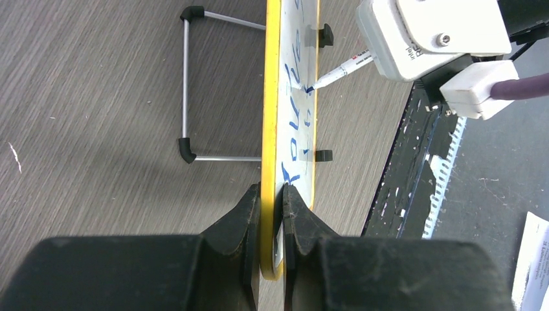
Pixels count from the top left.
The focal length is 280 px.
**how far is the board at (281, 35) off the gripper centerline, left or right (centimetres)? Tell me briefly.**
0.6 centimeters to the right, more or less.

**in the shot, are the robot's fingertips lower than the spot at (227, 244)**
No.

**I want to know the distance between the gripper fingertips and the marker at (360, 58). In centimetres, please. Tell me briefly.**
I'd put it at 14.0 centimeters.

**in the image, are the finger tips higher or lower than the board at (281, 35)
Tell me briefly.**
The finger tips are lower in the image.

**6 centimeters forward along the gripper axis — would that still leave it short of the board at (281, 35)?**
No

